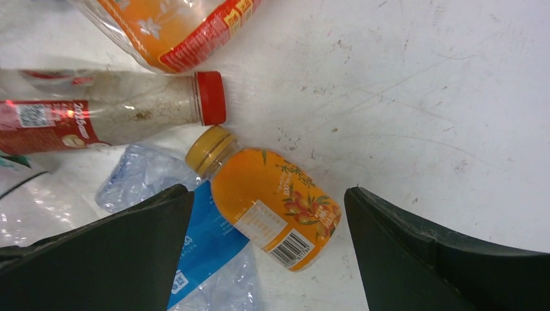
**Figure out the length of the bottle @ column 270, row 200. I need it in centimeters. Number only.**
11.4

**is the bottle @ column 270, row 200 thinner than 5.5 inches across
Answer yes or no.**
yes

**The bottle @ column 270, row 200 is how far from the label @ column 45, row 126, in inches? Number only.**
5.6

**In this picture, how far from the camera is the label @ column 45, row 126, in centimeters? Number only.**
16.4

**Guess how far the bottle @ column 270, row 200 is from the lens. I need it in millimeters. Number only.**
186

